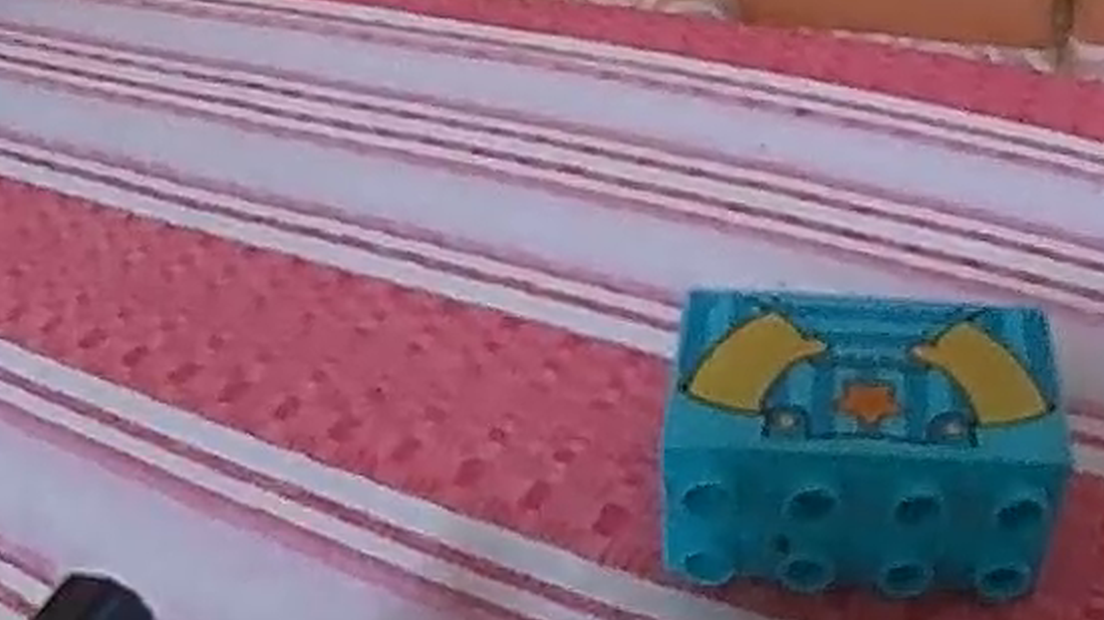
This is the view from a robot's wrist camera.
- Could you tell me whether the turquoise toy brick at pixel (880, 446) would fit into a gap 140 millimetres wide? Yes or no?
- yes
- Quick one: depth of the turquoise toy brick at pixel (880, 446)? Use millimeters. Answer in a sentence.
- That's 181 millimetres.
